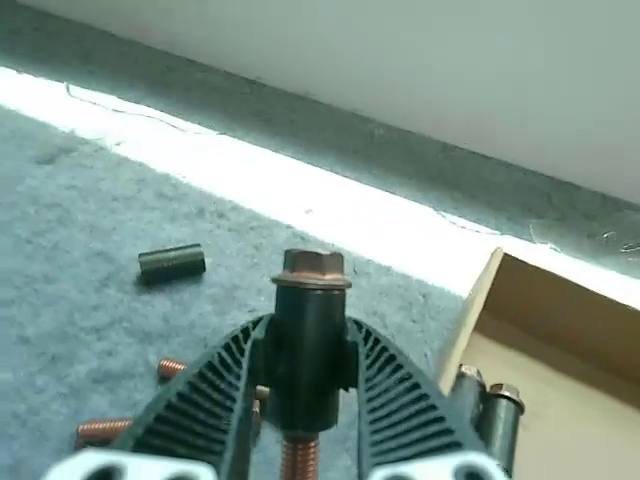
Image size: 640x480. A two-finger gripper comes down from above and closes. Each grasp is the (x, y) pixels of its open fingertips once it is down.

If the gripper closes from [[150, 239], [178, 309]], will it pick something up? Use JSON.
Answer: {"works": true}

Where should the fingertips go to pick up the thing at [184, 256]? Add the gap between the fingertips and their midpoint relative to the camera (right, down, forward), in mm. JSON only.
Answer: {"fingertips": [[118, 265], [227, 275]], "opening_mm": 60, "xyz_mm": [-91, 17, 259]}

